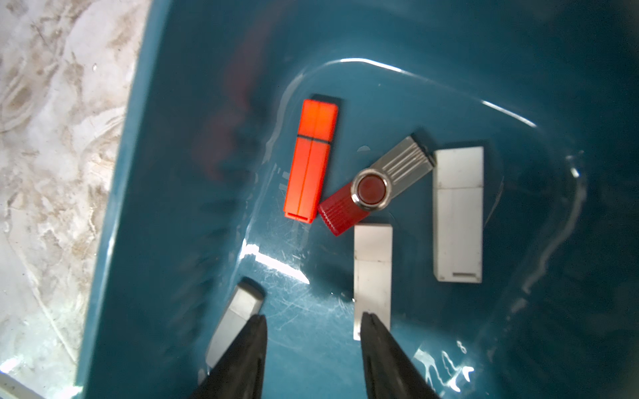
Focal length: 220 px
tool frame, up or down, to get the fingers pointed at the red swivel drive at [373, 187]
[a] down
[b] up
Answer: [b] up
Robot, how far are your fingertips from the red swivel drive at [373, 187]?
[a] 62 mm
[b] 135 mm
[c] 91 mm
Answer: [a] 62 mm
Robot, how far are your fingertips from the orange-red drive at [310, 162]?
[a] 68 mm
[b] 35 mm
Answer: [a] 68 mm
